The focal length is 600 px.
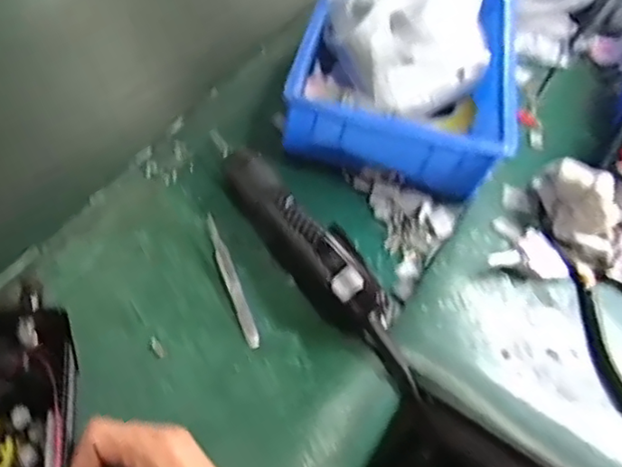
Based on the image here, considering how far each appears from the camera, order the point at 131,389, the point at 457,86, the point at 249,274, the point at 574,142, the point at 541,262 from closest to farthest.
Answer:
the point at 131,389, the point at 249,274, the point at 541,262, the point at 457,86, the point at 574,142

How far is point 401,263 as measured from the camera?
0.56m

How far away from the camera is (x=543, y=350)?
52.6cm

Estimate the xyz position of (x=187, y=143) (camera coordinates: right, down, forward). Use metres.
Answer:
(-0.127, -0.092, 0.598)

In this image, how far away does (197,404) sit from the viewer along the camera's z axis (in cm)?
44.8

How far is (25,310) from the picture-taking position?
38.0 cm

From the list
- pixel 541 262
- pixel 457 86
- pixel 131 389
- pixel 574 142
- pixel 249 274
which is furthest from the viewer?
pixel 574 142

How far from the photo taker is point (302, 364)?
1.585 ft

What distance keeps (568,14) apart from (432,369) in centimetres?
49.8

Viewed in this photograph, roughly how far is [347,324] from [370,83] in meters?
0.25

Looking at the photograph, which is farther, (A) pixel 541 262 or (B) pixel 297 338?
(A) pixel 541 262

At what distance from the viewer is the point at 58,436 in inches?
14.47

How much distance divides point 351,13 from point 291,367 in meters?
0.39

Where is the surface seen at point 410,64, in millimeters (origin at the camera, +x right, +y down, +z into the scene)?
(98, -173, 630)

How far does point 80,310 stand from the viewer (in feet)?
1.54

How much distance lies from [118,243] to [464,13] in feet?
1.41

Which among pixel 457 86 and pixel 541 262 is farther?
pixel 457 86

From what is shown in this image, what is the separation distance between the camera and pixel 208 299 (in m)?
0.51

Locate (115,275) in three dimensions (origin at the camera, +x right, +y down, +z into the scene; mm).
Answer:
(-166, 37, 494)

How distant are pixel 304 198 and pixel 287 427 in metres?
0.22

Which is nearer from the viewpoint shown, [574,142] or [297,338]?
[297,338]

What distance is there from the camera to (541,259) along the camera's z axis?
57.8 centimetres

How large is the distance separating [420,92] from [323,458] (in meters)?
0.36
